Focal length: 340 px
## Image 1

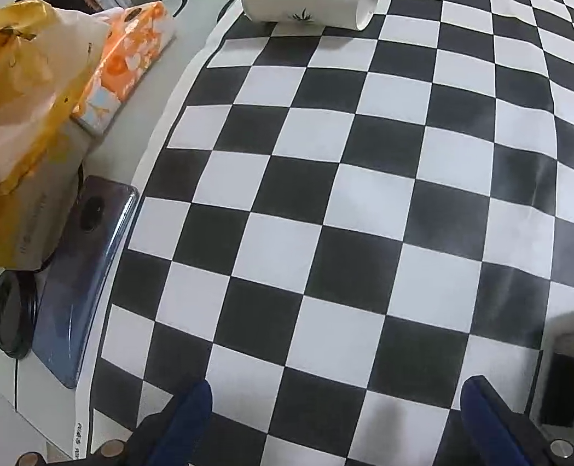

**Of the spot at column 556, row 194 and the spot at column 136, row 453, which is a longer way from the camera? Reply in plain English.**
The spot at column 556, row 194 is the more distant one.

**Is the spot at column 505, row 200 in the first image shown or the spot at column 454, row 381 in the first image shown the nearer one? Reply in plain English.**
Should be the spot at column 454, row 381 in the first image shown.

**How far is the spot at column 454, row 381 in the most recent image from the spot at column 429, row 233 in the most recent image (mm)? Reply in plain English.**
It comes to 79 millimetres.

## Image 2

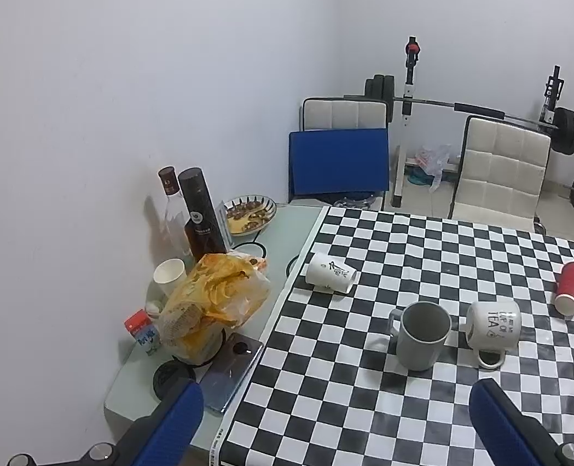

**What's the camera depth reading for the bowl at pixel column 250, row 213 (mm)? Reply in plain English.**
952 millimetres, roughly.

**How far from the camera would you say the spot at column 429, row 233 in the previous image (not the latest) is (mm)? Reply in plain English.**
Roughly 169 millimetres.

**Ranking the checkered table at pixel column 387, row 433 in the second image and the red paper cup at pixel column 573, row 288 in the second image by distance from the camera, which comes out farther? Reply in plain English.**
That's the red paper cup.

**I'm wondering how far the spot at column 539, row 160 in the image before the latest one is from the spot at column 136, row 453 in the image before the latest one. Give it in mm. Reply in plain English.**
roughly 241 millimetres

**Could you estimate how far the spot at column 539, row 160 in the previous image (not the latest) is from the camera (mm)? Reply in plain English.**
164 millimetres from the camera.

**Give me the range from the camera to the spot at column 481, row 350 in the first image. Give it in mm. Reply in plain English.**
142 millimetres.

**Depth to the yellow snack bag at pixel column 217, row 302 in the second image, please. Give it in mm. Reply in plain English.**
Its depth is about 513 millimetres.

